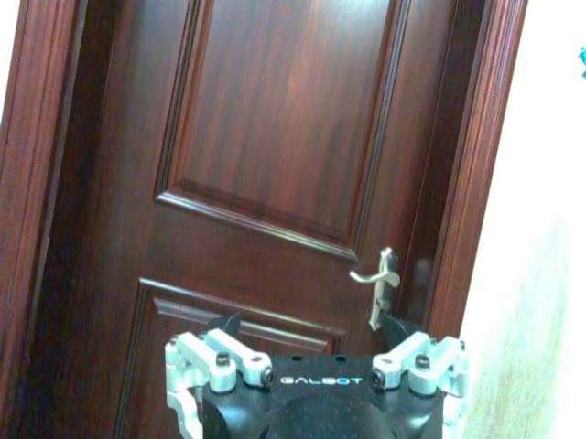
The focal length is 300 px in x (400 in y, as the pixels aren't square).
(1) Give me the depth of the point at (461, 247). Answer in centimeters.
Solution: 62.5
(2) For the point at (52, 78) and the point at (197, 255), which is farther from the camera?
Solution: point at (197, 255)
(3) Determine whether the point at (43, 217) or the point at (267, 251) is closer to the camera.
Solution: point at (43, 217)
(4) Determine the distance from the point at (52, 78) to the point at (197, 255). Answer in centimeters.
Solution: 33.8
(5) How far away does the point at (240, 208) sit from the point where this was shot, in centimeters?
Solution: 66.3
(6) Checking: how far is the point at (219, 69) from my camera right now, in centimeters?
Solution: 63.9
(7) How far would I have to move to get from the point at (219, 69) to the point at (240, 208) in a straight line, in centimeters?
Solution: 22.8
